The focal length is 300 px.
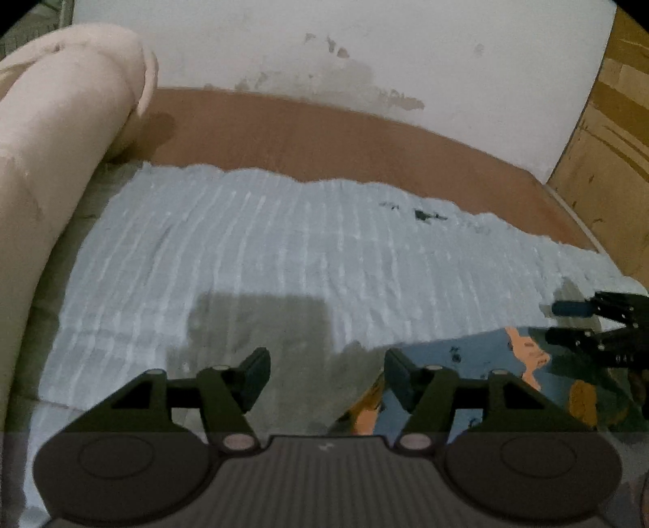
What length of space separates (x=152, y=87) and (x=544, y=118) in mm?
1468

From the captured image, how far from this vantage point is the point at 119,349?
0.173 m

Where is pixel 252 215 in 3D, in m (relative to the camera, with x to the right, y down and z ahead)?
(-0.078, -0.066, 0.300)

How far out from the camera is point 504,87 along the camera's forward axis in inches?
35.71

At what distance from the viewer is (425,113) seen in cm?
104.0

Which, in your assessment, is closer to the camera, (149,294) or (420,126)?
(149,294)

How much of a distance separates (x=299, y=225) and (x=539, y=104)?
1.353 m

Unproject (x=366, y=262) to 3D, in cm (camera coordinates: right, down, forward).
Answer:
(3.5, -1.6, 28.9)

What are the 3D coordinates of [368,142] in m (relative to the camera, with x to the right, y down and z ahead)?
(0.099, -0.346, 0.709)

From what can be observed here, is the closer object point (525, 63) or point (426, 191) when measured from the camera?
point (426, 191)

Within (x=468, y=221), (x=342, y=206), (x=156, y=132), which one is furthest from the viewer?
(x=156, y=132)

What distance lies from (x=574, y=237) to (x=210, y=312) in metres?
1.003

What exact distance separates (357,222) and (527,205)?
27.98 inches

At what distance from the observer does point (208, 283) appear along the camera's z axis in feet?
0.757

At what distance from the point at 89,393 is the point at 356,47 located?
3.954 ft

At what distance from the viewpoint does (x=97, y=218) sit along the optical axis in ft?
0.816

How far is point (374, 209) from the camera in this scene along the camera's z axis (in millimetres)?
359

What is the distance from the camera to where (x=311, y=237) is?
296 millimetres

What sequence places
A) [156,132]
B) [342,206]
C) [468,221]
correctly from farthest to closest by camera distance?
[156,132], [468,221], [342,206]

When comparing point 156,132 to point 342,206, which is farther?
point 156,132

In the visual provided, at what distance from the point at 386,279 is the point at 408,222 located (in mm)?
112

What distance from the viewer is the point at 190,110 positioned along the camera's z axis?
662 mm

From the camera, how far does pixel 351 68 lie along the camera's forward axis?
0.929 meters
